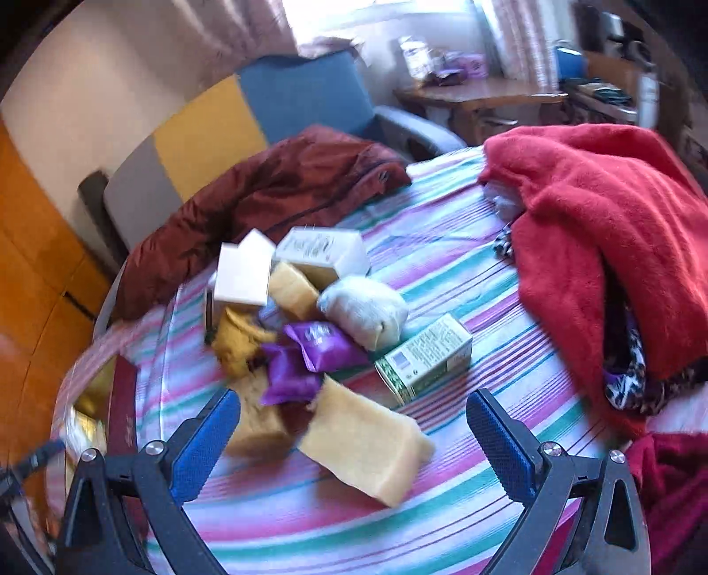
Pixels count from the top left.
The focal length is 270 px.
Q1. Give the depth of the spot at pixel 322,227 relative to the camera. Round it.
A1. Approximately 0.36 meters.

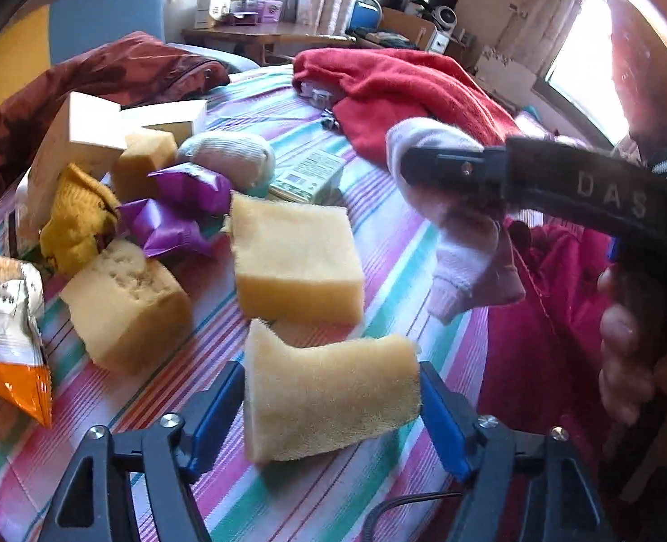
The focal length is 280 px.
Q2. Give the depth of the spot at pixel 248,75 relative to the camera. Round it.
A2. Approximately 0.38 meters.

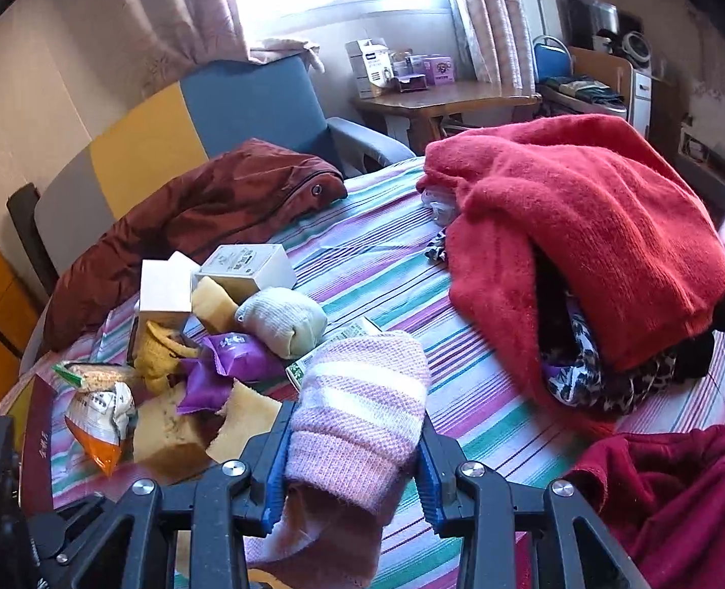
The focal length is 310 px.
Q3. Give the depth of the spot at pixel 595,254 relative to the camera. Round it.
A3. Approximately 0.15 meters.

